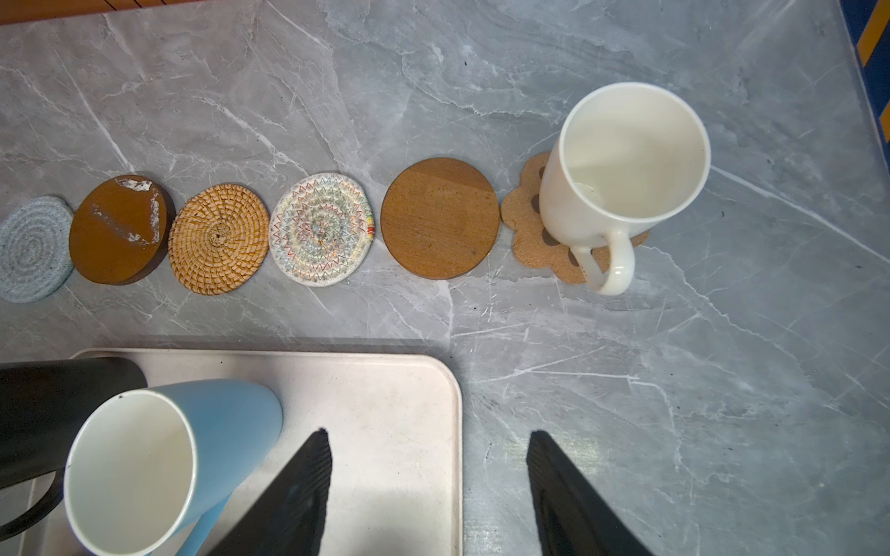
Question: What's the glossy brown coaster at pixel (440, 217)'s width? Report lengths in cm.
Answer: That'd be about 10.8 cm.

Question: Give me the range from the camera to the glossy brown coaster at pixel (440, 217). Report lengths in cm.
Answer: Around 28.7 cm.

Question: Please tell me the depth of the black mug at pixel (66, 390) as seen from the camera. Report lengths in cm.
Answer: It's 24.3 cm away.

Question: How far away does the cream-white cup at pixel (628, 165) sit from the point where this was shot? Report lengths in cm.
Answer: Depth: 23.3 cm.

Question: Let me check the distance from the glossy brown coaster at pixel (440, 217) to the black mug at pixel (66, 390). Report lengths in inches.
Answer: It comes to 12.8 in.

